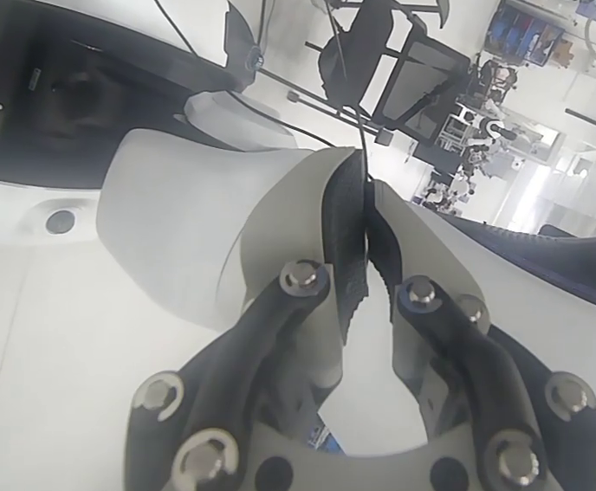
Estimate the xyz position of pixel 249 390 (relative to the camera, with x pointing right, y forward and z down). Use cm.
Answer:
(-0.8, 7.6, 2.5)

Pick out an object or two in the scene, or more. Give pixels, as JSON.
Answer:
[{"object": "strap", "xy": [363, 138]}]

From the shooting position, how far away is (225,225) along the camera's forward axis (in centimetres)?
40.3

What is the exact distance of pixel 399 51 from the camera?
1873 millimetres

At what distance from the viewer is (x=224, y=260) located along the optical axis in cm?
40.5

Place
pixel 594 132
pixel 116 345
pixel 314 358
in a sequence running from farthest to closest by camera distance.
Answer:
1. pixel 594 132
2. pixel 116 345
3. pixel 314 358

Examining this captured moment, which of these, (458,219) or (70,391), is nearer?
(458,219)

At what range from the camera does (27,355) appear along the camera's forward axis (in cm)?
148.5

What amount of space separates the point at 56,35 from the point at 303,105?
1318 millimetres

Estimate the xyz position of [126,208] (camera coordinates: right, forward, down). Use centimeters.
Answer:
(-17.5, 45.5, -3.9)

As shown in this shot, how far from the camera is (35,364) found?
5.035ft

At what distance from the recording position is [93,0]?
632 mm

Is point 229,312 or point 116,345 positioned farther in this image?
point 116,345

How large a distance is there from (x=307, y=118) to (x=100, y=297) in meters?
1.159

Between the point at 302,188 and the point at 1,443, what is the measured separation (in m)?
1.921

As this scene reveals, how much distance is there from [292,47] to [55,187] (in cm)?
127.8

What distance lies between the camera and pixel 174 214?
42.4cm

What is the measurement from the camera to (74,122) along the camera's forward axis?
0.833 meters
